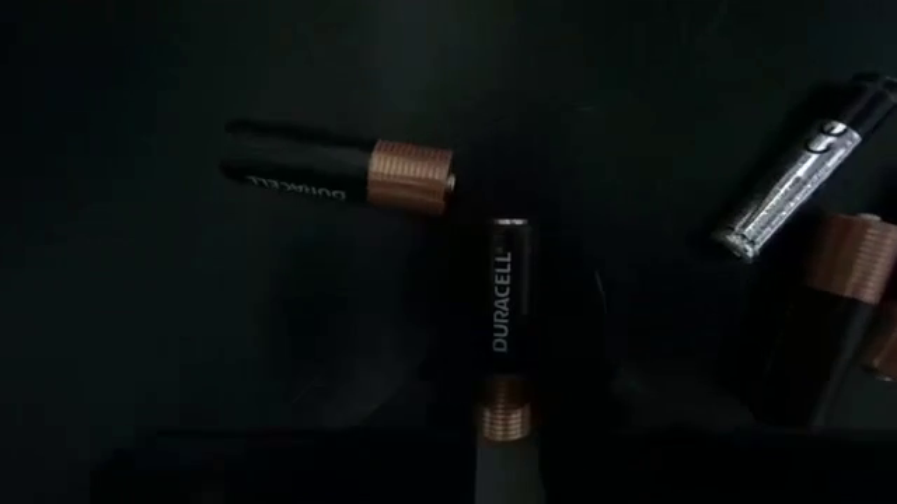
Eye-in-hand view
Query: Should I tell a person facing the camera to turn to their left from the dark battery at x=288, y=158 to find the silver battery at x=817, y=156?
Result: yes
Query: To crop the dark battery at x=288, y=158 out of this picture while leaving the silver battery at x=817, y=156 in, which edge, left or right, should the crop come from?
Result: left
